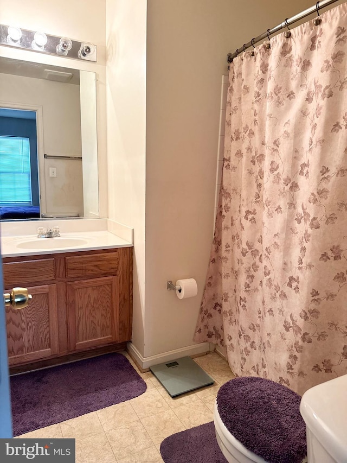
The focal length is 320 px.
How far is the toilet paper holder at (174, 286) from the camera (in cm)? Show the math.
Opposite edges: (166, 285), (181, 288)
Real span ≈ 9.5 cm
Apparent span = √((181 − 166)² + (288 − 285)²) = 15 px
Distance = focal length × real span / apparent span = 320 × 9.5 / 15 = 202.7 cm
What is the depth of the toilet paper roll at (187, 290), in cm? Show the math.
Opposite edges: (175, 289), (197, 289)
Real span ≈ 14.1 cm
Apparent span = 197 − 175 = 22 px
Distance = focal length × real span / apparent span = 320 × 14.1 / 22 = 205.1 cm
